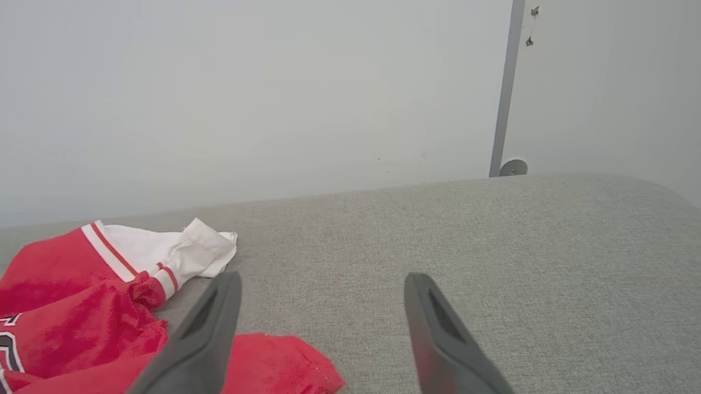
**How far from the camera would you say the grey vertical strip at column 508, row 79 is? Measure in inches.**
23.3 inches

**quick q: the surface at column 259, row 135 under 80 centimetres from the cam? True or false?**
true

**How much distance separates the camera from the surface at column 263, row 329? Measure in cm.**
28.3 centimetres

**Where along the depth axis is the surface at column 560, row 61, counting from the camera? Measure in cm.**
63.2 centimetres

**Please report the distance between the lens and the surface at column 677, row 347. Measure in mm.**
261 millimetres

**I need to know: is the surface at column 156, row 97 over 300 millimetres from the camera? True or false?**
true

